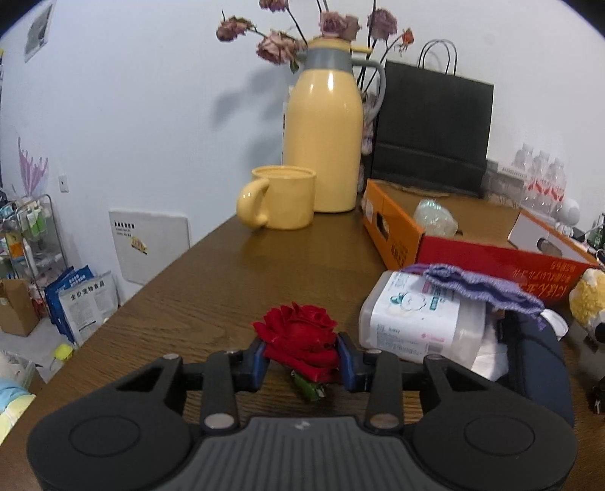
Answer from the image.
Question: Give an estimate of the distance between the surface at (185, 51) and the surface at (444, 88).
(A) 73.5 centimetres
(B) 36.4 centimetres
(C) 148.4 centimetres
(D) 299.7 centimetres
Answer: (A) 73.5 centimetres

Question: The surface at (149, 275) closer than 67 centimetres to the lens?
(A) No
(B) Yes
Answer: (A) No

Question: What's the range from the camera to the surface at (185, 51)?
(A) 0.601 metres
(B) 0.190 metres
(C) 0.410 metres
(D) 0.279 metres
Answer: (A) 0.601 metres

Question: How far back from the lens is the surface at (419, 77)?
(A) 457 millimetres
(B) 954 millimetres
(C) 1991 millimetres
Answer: (A) 457 millimetres

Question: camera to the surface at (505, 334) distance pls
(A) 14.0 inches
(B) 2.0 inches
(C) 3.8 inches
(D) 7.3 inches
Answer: (D) 7.3 inches

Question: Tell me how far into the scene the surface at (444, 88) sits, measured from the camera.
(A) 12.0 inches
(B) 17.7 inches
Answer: (B) 17.7 inches

